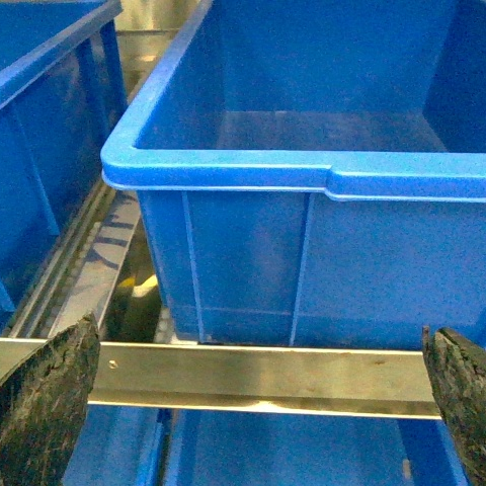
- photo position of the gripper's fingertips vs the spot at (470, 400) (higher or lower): higher
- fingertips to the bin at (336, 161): 11 cm
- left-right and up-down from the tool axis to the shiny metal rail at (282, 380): 3 cm to the right and 15 cm down
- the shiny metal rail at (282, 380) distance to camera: 28 cm
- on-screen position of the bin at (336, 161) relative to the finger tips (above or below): above
